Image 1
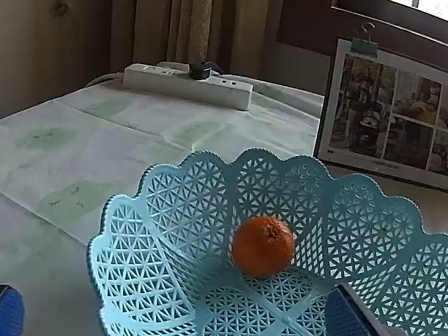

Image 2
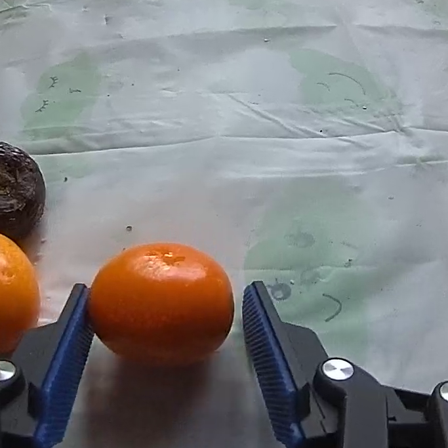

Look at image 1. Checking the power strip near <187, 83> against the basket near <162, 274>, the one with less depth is the basket.
